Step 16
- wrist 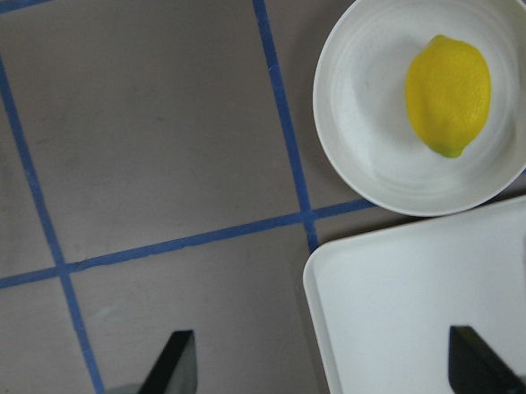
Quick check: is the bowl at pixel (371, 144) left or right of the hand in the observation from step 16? right
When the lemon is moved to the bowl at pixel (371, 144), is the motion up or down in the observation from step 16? down
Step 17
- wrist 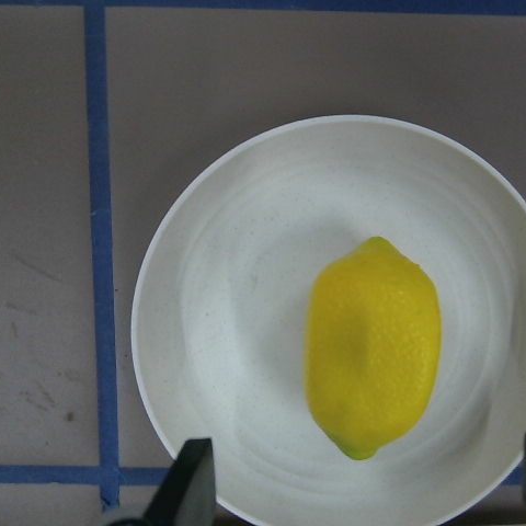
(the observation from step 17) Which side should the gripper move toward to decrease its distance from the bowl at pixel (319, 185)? left
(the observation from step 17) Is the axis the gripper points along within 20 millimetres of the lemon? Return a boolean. false
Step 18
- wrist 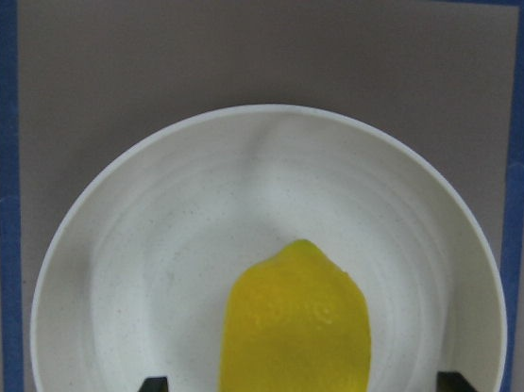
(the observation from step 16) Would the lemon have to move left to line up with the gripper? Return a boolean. true
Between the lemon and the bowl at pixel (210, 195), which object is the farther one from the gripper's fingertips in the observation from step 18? bowl
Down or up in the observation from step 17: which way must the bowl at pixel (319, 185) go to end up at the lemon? down
